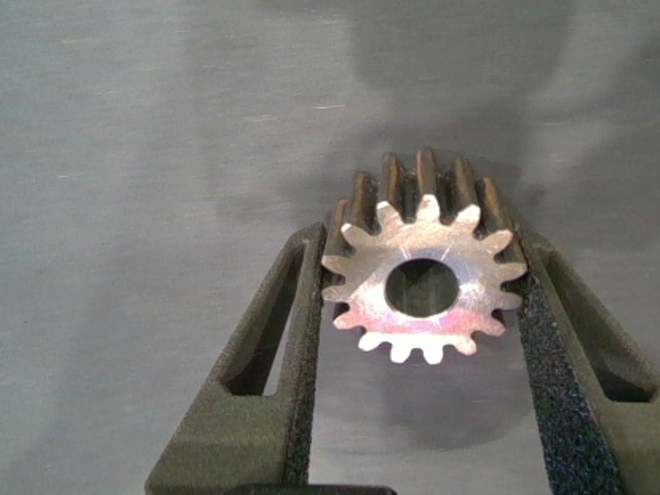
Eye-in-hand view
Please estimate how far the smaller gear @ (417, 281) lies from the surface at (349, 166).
~1.2 inches
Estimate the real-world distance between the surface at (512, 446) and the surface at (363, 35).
~5.1 inches
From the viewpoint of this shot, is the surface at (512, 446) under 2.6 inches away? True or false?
false
